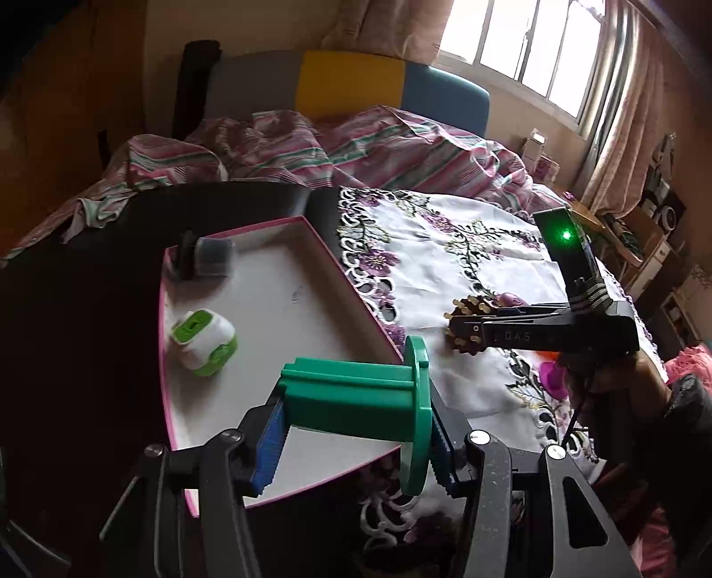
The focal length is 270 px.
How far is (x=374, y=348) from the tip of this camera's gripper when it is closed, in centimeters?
12.1

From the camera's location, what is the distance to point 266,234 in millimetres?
334

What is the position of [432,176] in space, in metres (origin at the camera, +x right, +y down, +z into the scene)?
(0.206, -0.350, 0.627)

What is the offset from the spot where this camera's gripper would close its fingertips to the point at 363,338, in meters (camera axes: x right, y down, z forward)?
(0.010, -0.009, 0.130)

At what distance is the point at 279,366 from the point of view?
0.23m

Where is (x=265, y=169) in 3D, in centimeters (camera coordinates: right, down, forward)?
(-21.0, -34.0, 56.9)

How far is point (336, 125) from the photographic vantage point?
0.73m

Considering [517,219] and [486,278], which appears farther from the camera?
[517,219]

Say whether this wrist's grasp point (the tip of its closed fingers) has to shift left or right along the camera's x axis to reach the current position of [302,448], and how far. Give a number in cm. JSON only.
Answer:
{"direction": "left", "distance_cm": 3.8}

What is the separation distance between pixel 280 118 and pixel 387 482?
94.8 cm

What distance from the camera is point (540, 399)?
0.806 ft

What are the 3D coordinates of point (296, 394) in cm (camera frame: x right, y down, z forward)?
(-2.2, 3.2, 9.9)

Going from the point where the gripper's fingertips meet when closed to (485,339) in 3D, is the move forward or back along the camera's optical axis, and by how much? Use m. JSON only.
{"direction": "forward", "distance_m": 0.057}

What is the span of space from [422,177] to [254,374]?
637mm

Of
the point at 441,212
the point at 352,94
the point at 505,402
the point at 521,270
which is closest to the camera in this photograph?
the point at 505,402

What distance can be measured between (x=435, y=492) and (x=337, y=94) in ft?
3.54

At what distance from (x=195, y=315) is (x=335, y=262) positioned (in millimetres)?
152

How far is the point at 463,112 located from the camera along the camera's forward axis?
0.79 m

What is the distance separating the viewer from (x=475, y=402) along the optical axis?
231 mm

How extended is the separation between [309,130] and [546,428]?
841 mm

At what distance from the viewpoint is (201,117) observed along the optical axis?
75.5 centimetres

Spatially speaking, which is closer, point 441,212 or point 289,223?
point 289,223

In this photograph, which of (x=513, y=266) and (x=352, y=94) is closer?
(x=513, y=266)

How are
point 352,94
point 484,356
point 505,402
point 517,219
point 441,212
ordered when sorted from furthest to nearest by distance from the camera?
point 352,94 → point 517,219 → point 441,212 → point 484,356 → point 505,402

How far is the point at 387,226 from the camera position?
42.4cm

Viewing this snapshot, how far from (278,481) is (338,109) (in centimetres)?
103.5

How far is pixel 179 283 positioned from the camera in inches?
10.92
